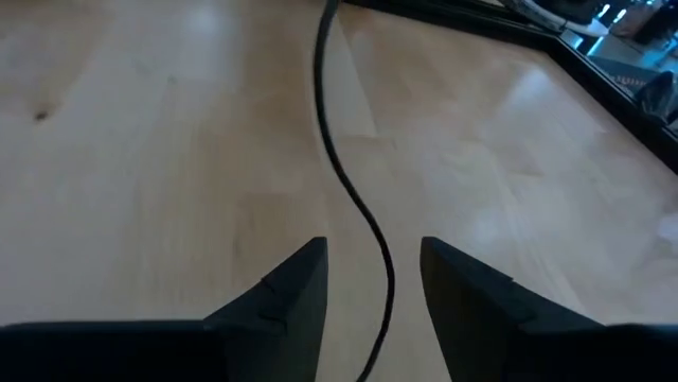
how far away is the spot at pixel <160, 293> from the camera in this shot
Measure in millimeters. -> 124 millimeters
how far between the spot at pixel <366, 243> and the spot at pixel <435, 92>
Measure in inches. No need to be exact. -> 7 inches
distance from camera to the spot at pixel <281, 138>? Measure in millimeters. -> 197 millimeters
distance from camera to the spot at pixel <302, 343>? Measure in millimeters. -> 69 millimeters
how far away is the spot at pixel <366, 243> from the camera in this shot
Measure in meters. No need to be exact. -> 0.16 meters
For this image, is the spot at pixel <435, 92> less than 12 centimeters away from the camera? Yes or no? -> No
